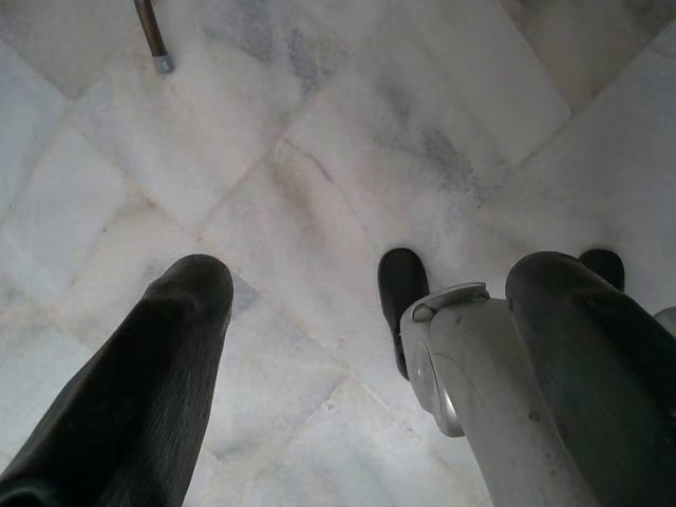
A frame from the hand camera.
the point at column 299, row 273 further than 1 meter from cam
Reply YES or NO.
NO.
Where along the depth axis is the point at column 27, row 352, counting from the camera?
0.649 meters.
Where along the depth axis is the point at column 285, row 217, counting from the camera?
0.615 meters.
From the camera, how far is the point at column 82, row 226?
0.632 meters.
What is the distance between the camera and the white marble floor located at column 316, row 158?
0.607 meters.
